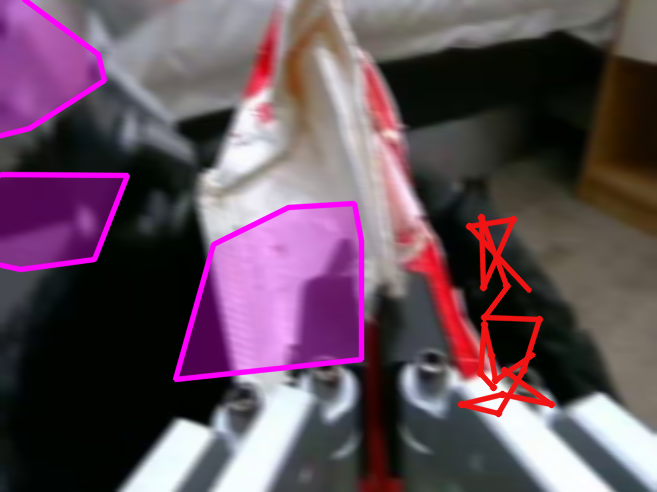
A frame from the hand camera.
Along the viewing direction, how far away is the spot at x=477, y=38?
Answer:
74.7 cm
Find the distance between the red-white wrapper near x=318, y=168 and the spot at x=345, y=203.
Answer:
1.6 cm
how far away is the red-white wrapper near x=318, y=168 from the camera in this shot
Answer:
14.9 cm
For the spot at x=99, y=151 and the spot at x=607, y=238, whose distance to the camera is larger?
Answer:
the spot at x=607, y=238
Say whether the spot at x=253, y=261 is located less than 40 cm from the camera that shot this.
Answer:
yes
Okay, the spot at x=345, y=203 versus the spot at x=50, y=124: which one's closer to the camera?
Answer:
the spot at x=345, y=203
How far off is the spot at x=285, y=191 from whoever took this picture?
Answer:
15.2 cm
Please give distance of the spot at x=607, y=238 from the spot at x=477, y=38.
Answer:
47.5 cm
